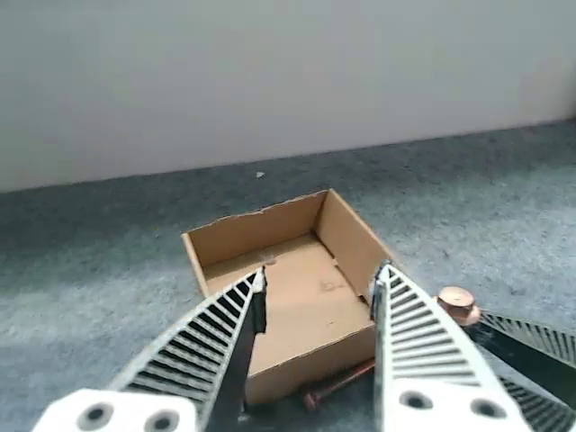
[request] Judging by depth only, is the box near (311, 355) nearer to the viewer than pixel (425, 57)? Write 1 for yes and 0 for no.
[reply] 1
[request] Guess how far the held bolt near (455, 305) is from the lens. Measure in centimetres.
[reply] Roughly 17.1 cm.
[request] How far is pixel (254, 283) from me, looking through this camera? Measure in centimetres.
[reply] 12.3 cm, roughly.
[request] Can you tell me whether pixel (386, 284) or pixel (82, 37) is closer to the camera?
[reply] Pixel (386, 284) is the nearer one.
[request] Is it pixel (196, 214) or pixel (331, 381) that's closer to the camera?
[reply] That's pixel (331, 381).
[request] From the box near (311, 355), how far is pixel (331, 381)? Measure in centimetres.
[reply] Looks like 4.1 cm.
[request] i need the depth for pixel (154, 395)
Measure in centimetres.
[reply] Depth: 7.7 cm.
